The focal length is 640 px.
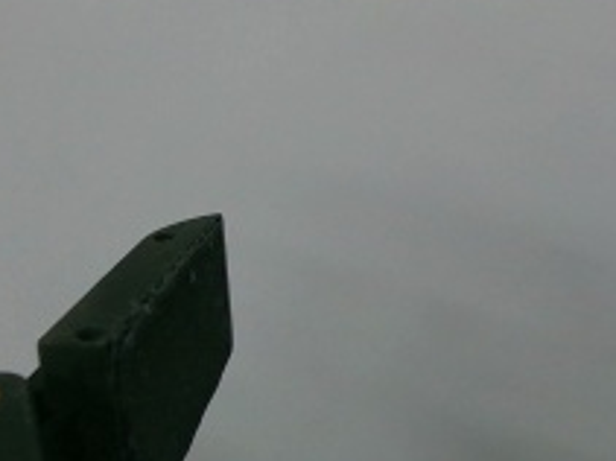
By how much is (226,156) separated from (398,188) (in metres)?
0.051

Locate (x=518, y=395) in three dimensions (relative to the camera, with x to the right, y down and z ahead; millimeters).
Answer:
(46, 36, 135)

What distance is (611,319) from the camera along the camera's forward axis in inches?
5.75

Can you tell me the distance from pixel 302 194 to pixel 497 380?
7.3 cm

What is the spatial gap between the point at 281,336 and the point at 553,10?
175 mm

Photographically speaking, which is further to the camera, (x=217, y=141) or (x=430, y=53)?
(x=430, y=53)

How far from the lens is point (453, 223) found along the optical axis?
0.552 ft

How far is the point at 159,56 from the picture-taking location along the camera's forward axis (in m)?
0.222

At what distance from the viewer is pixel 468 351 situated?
143mm

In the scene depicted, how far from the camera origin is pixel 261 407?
0.138 metres

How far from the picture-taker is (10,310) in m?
0.157

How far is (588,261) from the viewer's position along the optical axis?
158 millimetres

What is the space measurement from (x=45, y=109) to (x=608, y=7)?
0.685ft

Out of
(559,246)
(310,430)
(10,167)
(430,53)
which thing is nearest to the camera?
(310,430)

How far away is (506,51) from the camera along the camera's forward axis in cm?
21.9

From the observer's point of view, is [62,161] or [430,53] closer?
[62,161]

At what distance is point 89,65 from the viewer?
0.721 feet

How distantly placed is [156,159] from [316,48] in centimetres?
7.2

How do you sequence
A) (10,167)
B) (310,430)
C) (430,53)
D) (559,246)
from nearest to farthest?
(310,430)
(559,246)
(10,167)
(430,53)

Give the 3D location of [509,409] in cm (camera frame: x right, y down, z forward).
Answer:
(4.3, 3.9, 13.3)

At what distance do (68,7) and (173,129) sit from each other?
8.4 centimetres

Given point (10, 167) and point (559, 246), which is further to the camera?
point (10, 167)

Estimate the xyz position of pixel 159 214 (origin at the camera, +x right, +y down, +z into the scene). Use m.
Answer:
(-0.039, -0.004, 0.175)
